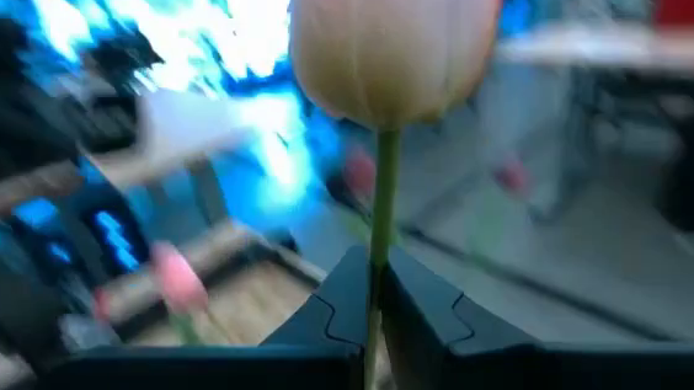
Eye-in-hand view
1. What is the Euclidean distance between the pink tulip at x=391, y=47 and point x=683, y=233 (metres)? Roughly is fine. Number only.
2.5
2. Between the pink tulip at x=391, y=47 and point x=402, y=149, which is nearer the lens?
pink tulip at x=391, y=47
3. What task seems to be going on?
gripping a tulip by its stem
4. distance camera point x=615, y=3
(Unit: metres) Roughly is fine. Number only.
2.1
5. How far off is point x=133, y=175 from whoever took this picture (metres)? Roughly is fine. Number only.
1.3
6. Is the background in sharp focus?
No, the background is very blurry.
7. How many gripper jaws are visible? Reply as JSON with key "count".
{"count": 2}
